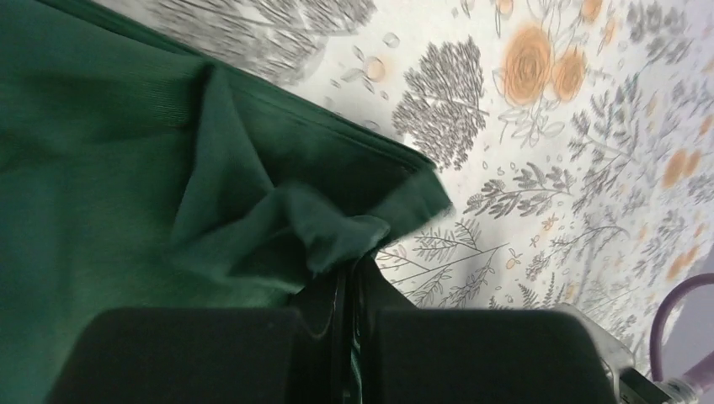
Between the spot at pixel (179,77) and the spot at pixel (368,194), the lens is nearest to the spot at pixel (179,77).
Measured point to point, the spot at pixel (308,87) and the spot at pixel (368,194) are 5.5 centimetres apart.
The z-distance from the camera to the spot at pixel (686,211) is 40.3 centimetres.
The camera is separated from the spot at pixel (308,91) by 13.6 centimetres.
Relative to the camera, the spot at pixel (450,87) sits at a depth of 17.0 centimetres.
